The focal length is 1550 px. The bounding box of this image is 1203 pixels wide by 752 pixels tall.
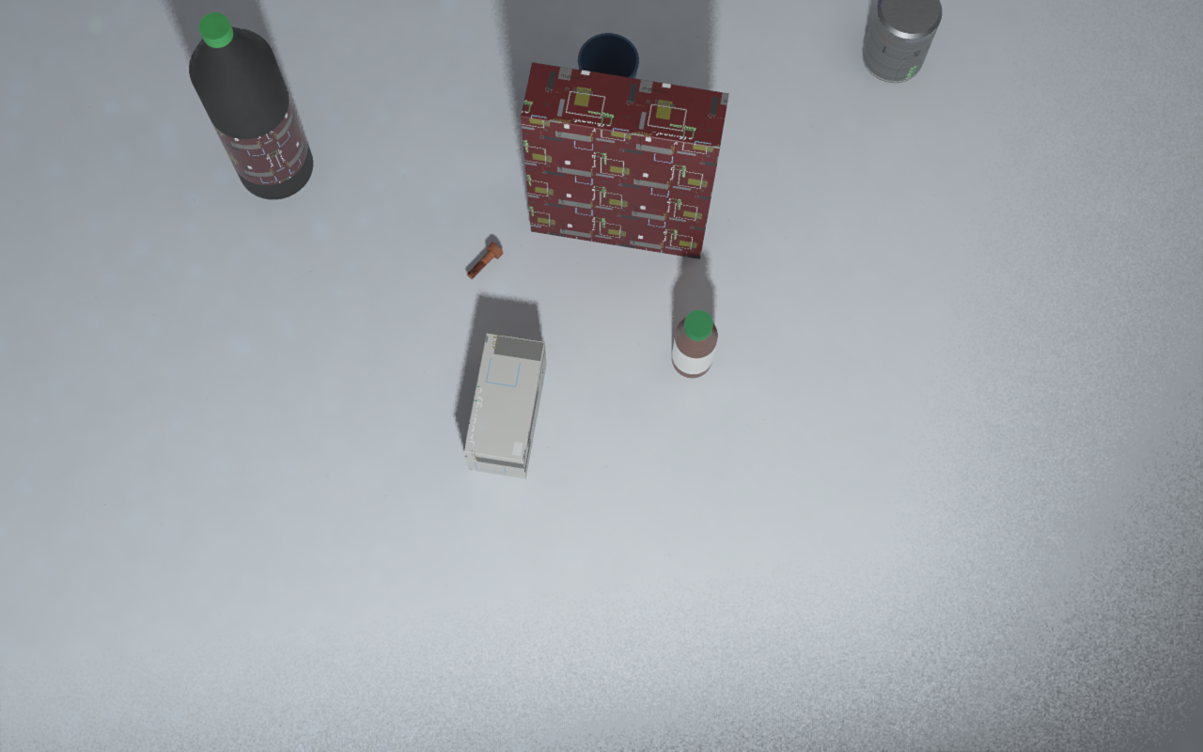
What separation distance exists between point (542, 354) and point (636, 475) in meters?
0.170

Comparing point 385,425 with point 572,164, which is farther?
point 385,425

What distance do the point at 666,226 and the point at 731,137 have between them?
186 millimetres

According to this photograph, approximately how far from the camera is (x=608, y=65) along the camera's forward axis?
1791 millimetres

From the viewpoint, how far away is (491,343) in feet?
5.452

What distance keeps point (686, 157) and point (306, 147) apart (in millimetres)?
481

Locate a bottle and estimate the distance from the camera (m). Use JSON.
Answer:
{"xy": [250, 108], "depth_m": 1.591}

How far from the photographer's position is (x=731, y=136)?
1.825m

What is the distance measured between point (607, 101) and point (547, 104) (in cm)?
5.9

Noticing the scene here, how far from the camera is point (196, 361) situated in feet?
5.690

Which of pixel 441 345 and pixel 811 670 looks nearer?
pixel 811 670

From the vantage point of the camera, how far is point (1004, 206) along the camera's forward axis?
1.800 meters

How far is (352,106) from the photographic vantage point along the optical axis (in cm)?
183.3

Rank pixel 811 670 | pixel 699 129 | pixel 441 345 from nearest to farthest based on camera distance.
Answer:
1. pixel 699 129
2. pixel 811 670
3. pixel 441 345

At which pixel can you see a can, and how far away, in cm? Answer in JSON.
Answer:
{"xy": [900, 38], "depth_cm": 174.8}

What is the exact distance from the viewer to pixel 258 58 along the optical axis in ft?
5.138

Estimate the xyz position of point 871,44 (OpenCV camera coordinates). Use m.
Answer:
(0.314, -0.385, 1.805)

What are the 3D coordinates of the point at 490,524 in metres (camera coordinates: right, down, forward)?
(-0.121, 0.160, 1.680)

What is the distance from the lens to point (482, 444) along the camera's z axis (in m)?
1.627
